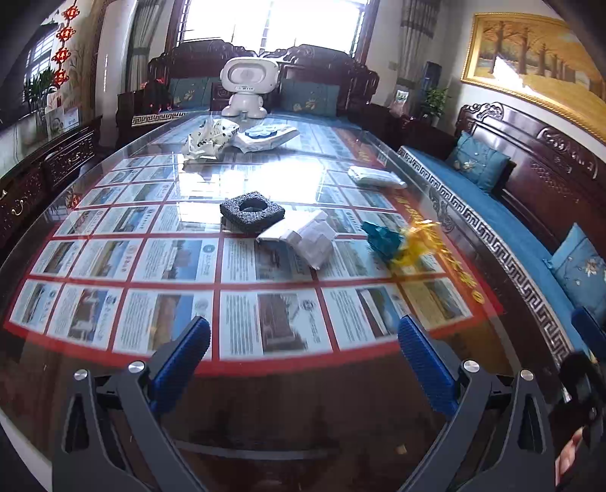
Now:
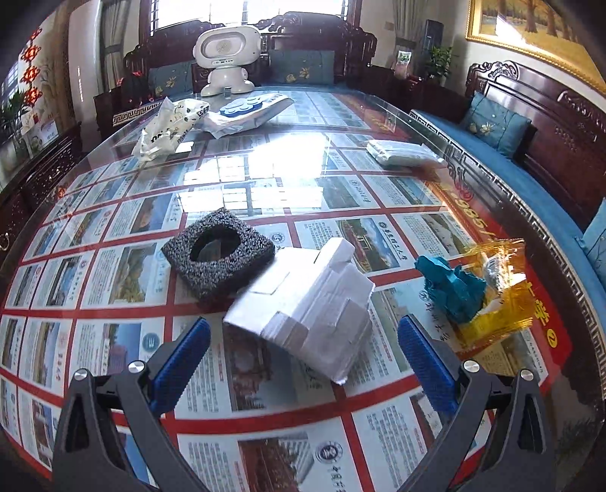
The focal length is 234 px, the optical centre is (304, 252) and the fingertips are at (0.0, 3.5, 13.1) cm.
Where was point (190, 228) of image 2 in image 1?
[237, 197]
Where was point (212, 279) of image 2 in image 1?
[253, 218]
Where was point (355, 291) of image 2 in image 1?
[326, 232]
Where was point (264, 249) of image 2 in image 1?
[280, 211]
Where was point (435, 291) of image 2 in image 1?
[372, 241]
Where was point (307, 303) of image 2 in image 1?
[302, 228]
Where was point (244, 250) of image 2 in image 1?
[270, 209]
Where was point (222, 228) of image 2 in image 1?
[256, 200]
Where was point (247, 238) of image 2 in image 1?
[271, 205]
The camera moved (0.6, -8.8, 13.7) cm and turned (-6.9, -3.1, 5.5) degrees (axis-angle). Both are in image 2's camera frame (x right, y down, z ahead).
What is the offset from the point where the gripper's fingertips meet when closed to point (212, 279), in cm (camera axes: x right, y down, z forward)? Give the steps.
Same point in image 1: (253, 218)
Lens distortion: small
With the camera's turn undone = (253, 218) rotated by (6.9, 3.1, -5.5) degrees = (261, 194)
Disparity in y = 194 - 279 = -85 px
Pixels from centre = 194 - 252 = -58 px
Depth = (focal length * move down - pixels from centre * move ahead) / disparity = (234 * (-8.8) - (-58) * 13.7) / (-85) = (-2059.2 - (-794.6)) / (-85) = -1264.6 / (-85) = 14.9 cm
Right of the camera ~ -6.2 cm
Down from the camera ~ 1.8 cm
Offset = (right, down, depth) - fingertips = (-6.2, 1.8, 14.9) - (0.0, 3.5, 13.1) = (-6.2, -1.7, 1.8) cm
Between the fingers? no
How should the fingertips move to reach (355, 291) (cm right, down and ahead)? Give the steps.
Same point in image 1: (326, 232)
Lens distortion: small
With the camera's turn undone = (326, 232) rotated by (6.9, 3.1, -5.5) degrees = (336, 200)
Disparity in y = 200 - 291 = -91 px
Pixels from centre = 200 - 252 = -52 px
Depth = (focal length * move down - pixels from centre * move ahead) / disparity = (234 * (-8.8) - (-52) * 13.7) / (-91) = (-2059.2 - (-712.4)) / (-91) = -1346.8 / (-91) = 14.8 cm
Right of the camera ~ 3.4 cm
Down from the camera ~ 2.5 cm
Offset = (right, down, depth) - fingertips = (3.4, 2.5, 14.8) - (0.0, 3.5, 13.1) = (3.4, -1.0, 1.7) cm
Between the fingers? no
